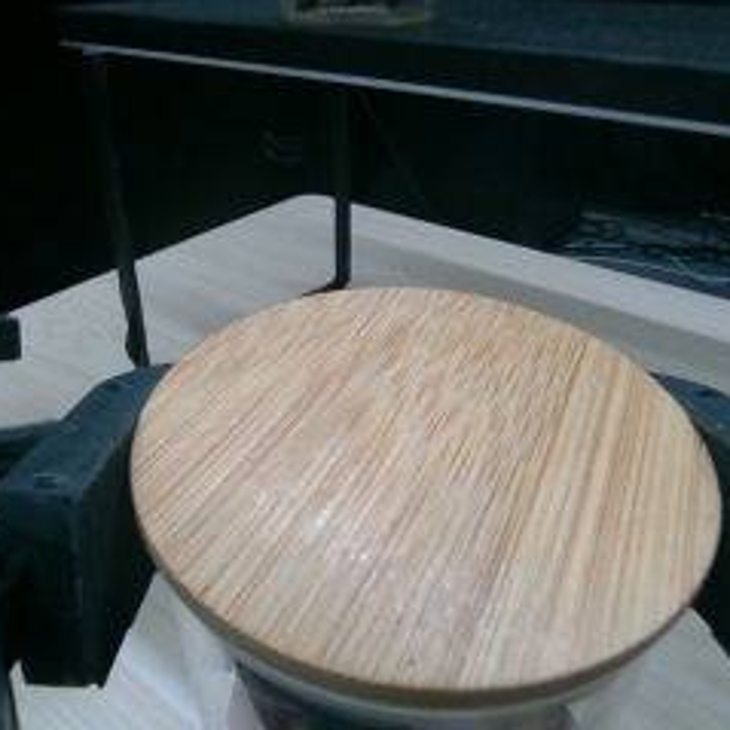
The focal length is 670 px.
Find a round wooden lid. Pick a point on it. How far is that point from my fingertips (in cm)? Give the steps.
Where the fingertips would meet: pixel (390, 401), depth ≈ 11.2 cm
Round wooden lid: pixel (426, 478), depth ≈ 6.4 cm
Forward = object depth - fingertip depth = 6.4 - 11.2 = -4.8 cm
Right of the fingertips ≈ 0.0 cm
Down from the fingertips ≈ 0.5 cm
Straight-line distance = √(forward² + right² + down²) = √((-4.8)² + 0.0² + 0.5²) = 4.8 cm
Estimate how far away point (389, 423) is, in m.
0.070
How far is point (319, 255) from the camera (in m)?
0.609
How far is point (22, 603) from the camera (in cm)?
6.4
